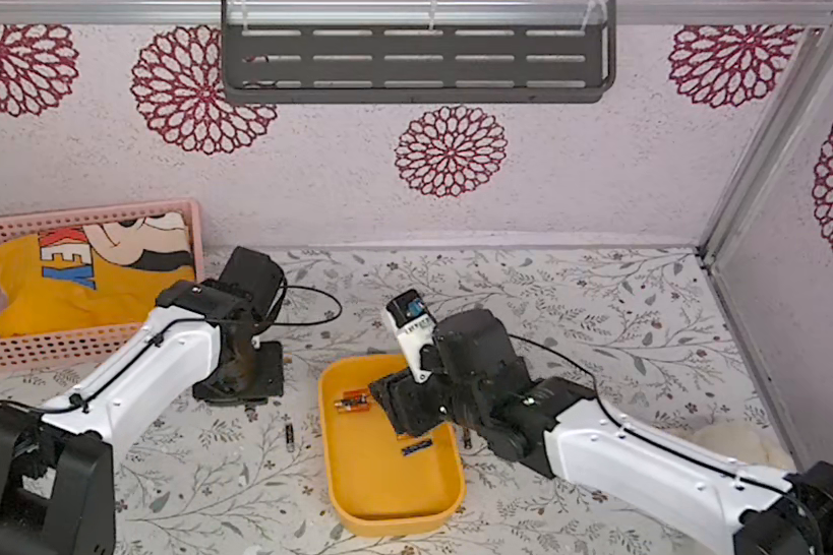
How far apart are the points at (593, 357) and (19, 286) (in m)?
0.83
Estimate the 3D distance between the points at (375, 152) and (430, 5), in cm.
26.0
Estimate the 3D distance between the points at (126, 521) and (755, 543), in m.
0.71
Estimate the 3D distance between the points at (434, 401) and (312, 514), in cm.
26.8
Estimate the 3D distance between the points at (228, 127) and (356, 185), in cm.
22.5
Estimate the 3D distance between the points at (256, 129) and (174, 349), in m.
0.58
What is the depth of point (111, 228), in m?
1.18
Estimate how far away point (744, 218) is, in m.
1.20
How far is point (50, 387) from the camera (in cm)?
107.7
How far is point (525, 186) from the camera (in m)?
1.21
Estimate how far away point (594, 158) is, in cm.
117.0
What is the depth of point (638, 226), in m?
1.26
